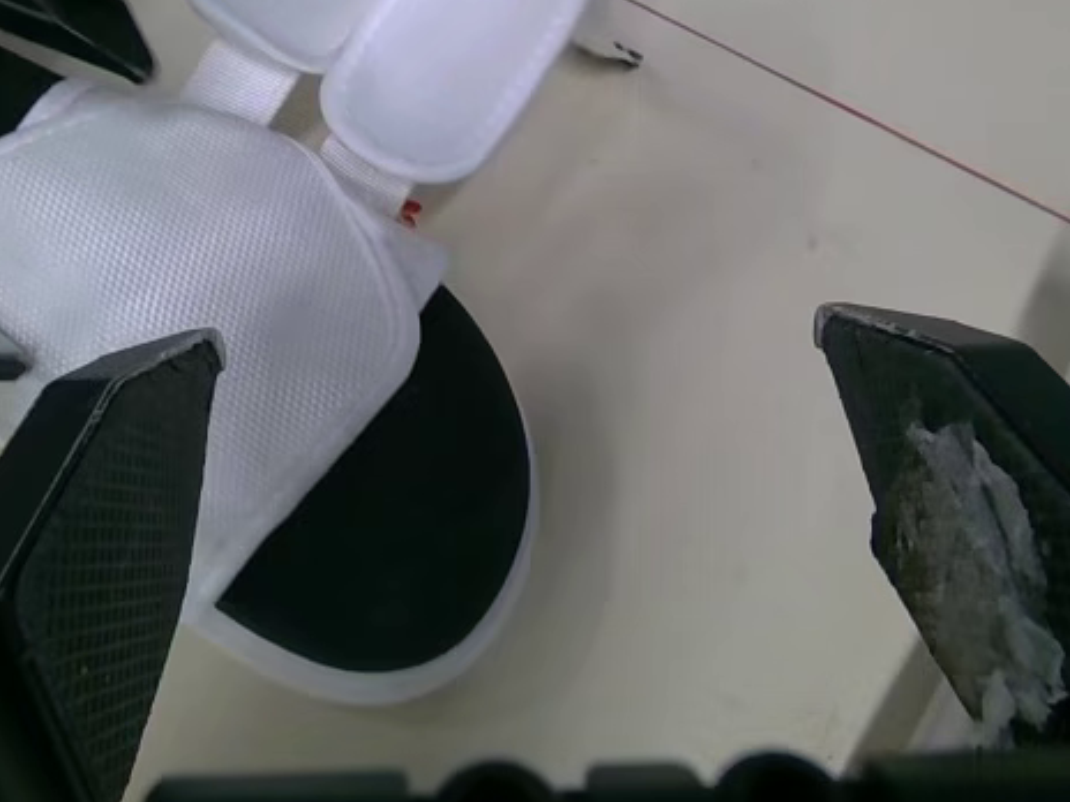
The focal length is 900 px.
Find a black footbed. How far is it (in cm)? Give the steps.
Location: (393, 558)
Opposite edges: (316, 660), (509, 384)
Size in the image = √((509 - 316)² + (660 - 384)²) = 337 px
Actual size ≈ 7.1 cm
Depth = focal length · actual size / size in the image = 900 · 7.1 / 337 = 19.0 cm
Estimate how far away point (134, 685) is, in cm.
7.5
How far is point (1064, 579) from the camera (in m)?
0.06
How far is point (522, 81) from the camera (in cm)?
20.6
